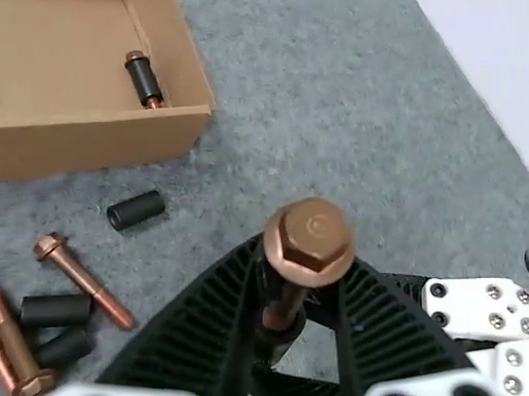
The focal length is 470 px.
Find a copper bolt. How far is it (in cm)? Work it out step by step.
Pixel: (51, 248)
Endpoints: (40, 239), (133, 317)
Apparent size = sqrt((133 - 40)^2 + (317 - 239)^2) = 121 px
Actual size ≈ 8.0 cm
Depth = focal length * actual size / apparent size = 470 * 8.0 / 121 = 31.1 cm
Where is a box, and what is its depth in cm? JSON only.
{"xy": [65, 25], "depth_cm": 41.5}
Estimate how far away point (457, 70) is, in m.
0.732
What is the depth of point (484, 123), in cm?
67.5
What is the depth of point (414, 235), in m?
0.486
